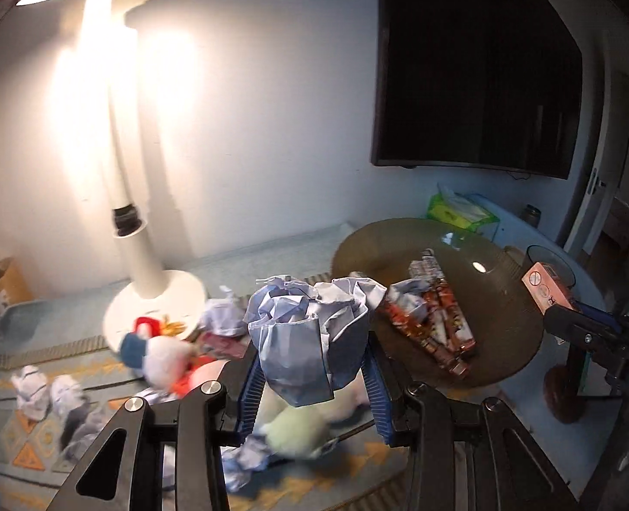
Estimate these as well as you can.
What's the z-distance of the white lamp at <143, 258> from the camera? 10.9 inches.
How long would a straight line from the wall-mounted dark screen at <476, 72> to the white lamp at <143, 258> be? About 20.6 inches.
How far does the surface at <338, 470> sit from the crumpled white-blue paper ball at <307, 335>? Estimated: 7.0 inches.
Between the surface at <328, 343> and the surface at <237, 296>, what's the distance? Estimated: 10.9 inches.
Please tell me the depth of the wall-mounted dark screen at <476, 72> as seen from the camera. I'd estimate 10.5 inches.
Work out whether the surface at <328, 343> or the surface at <341, 174> is the more distant one. Looks like the surface at <341, 174>.
How far is the surface at <341, 174> from the surface at <297, 314>? 14.3 inches or so.
